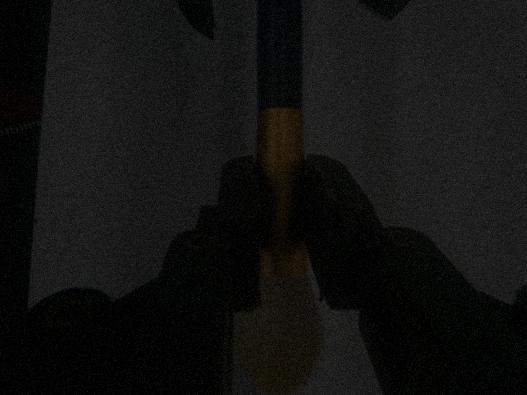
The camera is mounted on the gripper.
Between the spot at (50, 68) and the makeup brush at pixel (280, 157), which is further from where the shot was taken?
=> spot at (50, 68)
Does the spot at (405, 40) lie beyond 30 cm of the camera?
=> no
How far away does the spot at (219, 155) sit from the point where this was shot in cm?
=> 18.6
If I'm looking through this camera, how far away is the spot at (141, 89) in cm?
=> 19.1
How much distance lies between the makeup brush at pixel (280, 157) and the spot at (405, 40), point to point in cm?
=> 14.1
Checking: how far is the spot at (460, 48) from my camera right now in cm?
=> 18.5
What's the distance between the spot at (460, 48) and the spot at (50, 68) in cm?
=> 22.0
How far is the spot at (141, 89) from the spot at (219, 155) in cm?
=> 5.7
